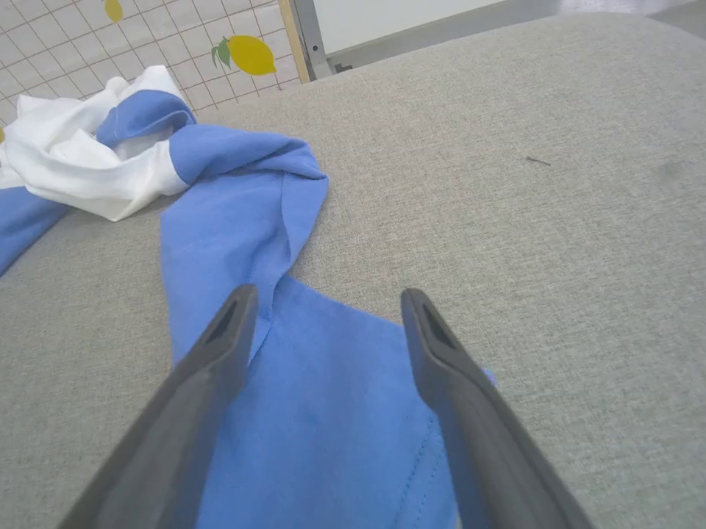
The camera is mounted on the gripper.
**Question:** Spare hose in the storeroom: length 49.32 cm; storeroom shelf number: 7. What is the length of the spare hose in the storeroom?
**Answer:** The spare hose is 49.32 cm long.

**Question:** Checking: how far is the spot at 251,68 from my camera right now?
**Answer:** 74.3 cm

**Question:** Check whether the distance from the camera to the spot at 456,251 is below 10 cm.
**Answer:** no

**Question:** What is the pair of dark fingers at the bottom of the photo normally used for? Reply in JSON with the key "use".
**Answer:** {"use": "gripping and picking up objects"}

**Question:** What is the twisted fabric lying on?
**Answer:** The fabric is lying on a grey, woven-looking surface.

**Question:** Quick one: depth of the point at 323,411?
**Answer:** 14.7 cm

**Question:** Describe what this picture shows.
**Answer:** A gripper's two dark fingers reach over a blue and white cloth that lies partly twisted on a grey textured surface, with a lemon-patterned grid design in the background.

